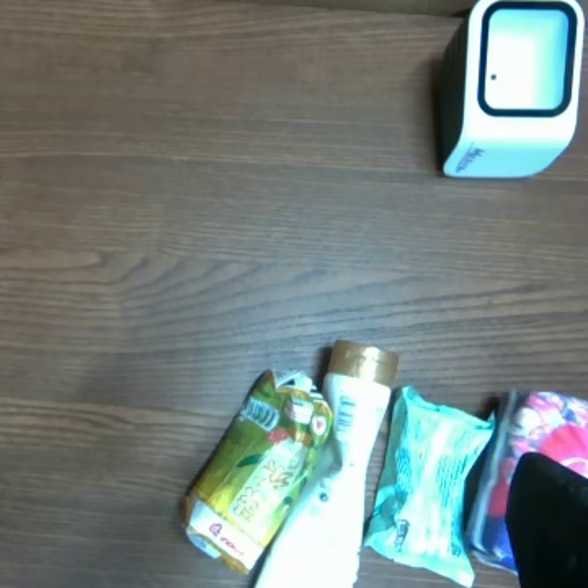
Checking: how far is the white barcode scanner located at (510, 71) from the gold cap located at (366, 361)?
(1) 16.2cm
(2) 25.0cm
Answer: (2)
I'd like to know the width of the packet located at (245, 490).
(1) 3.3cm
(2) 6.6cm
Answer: (2)
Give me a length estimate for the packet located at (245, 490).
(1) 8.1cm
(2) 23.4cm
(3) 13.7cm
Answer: (3)
